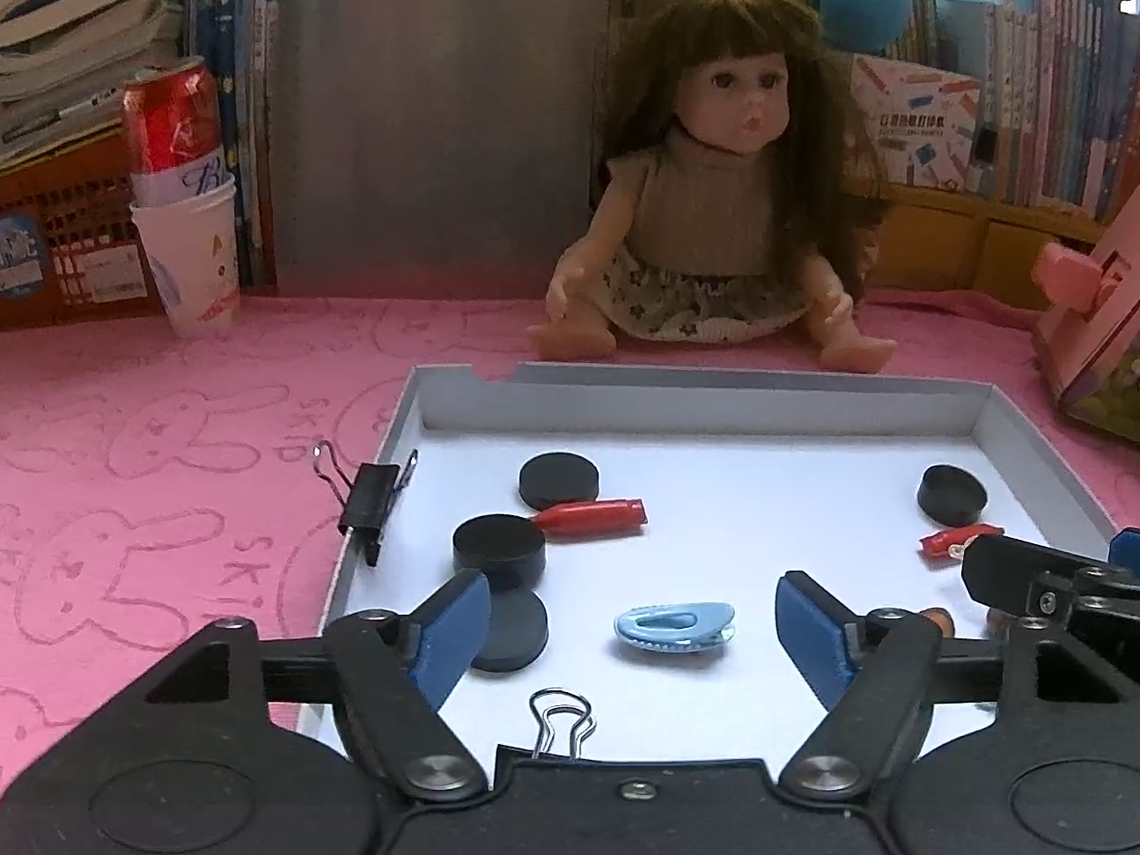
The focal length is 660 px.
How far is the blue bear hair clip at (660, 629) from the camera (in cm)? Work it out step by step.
Physical size ≈ 3.8 cm
Edges: (615, 631), (731, 626)
Size in pixels = sqrt((731 - 615)^2 + (631 - 626)^2) = 116 px
Depth = focal length * physical size / size in pixels = 660 * 3.8 / 116 = 21.6 cm
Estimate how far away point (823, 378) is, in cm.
31.1
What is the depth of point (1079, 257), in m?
0.355
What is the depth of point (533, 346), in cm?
36.3
